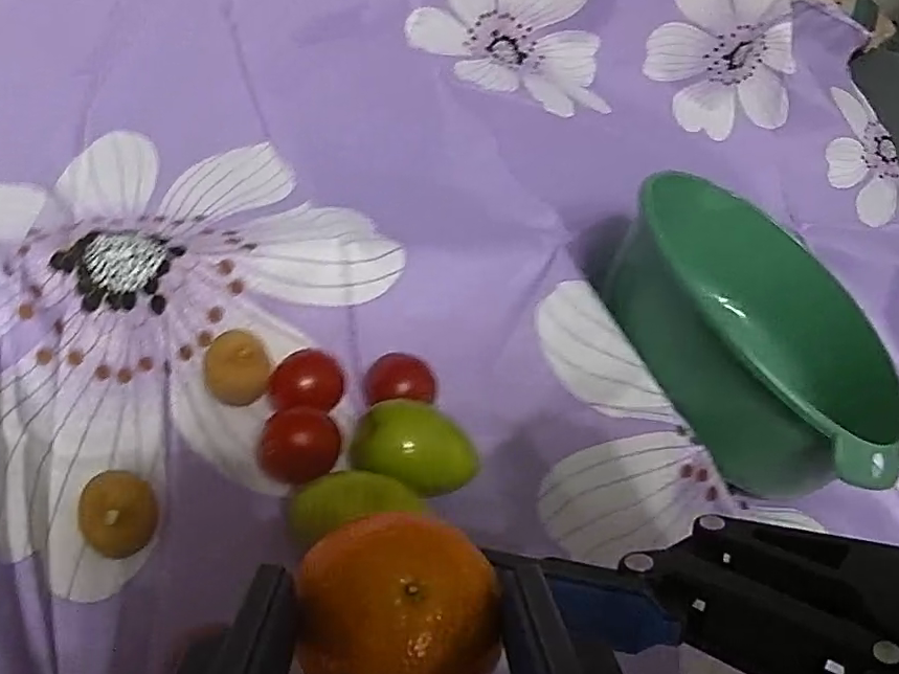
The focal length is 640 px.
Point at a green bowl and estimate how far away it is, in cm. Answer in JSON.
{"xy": [791, 407], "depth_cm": 23.8}
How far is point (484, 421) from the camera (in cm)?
27.3
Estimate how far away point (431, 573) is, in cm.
12.0
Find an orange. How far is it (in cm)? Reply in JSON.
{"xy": [396, 591], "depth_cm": 11.6}
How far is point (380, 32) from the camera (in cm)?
49.6
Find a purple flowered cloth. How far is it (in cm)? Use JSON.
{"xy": [52, 76], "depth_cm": 31.3}
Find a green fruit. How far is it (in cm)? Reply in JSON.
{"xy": [407, 441], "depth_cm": 22.1}
